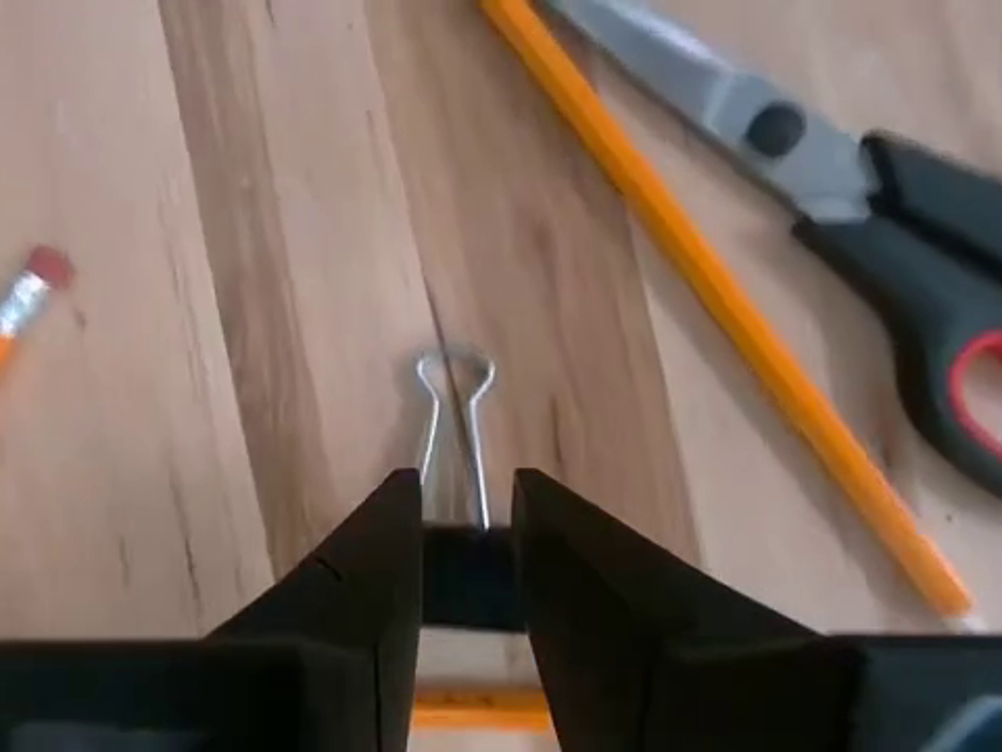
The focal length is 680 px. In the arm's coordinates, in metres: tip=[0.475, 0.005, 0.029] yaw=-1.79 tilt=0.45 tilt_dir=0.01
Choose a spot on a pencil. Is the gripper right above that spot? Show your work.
Pencil: at (49, 270)
Spot straight below the gripper: (479, 480)
Gap right in the picture ~ -0.091 m
Gap up in the picture ~ 0.043 m
Picture right, in the arm's axes = (cos(yaw), sin(yaw)) = (cos(-1.79), sin(-1.79)) = (-0.217, -0.976)
Picture up, in the arm's axes = (-sin(yaw), cos(yaw)) = (0.976, -0.217)
Move = gap right * picture right + gap up * picture up = -0.091 * (-0.217, -0.976) + 0.043 * (0.976, -0.217) = (0.062, 0.079) m
New position = tip + move = (0.475, 0.005) + (0.062, 0.079) = (0.537, 0.084) m
Distance to move = sqrt(0.062**2 + 0.079**2) = 0.100 m
Lined up (within 0.02 m)? 0.100 >= 0.02, so no
